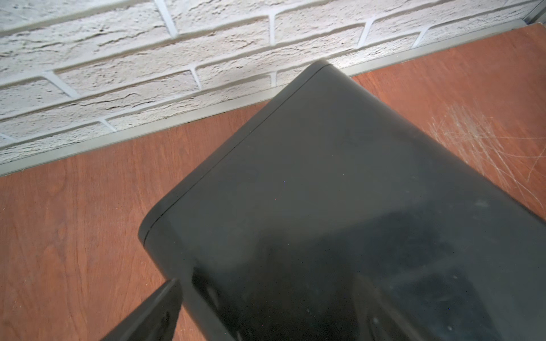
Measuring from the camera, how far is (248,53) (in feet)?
1.044

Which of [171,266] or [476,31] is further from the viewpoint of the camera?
[476,31]

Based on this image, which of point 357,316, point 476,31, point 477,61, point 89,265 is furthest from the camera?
point 476,31

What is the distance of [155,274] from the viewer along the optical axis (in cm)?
27.8

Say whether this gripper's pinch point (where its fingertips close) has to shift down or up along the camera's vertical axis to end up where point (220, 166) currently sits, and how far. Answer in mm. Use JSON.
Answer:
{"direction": "up", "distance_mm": 55}

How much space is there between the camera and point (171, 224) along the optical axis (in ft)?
0.374

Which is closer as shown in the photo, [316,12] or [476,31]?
[316,12]

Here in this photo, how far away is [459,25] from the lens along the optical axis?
0.394m

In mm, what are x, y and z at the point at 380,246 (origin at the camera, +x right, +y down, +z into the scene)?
(62, 38, 107)

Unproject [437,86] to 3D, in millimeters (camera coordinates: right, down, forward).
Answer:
(311, -153, 354)

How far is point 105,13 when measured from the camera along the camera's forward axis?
0.220 metres

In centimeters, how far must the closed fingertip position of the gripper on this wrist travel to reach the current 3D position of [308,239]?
3.1

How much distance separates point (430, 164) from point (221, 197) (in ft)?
0.438

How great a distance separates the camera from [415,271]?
10.2 centimetres

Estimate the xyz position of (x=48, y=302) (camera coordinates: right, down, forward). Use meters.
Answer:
(-0.317, 0.172, 0.274)

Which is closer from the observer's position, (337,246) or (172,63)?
(337,246)

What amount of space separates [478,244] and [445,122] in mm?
320

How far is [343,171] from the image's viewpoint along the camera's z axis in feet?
0.406

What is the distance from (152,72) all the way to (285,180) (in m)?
0.300

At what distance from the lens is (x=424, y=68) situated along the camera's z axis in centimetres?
36.6

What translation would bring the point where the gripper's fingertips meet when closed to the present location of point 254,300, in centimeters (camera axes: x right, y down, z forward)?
(-0.8, 1.1, 0.5)

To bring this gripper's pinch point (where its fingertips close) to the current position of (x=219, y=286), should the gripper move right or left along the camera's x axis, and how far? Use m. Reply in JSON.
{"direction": "left", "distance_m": 0.027}

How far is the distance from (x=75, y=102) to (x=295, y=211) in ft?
1.263

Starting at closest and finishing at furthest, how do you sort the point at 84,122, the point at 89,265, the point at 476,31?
the point at 89,265 < the point at 84,122 < the point at 476,31

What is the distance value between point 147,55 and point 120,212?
0.751ft

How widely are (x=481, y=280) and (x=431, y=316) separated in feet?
0.109

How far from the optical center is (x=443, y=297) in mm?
97
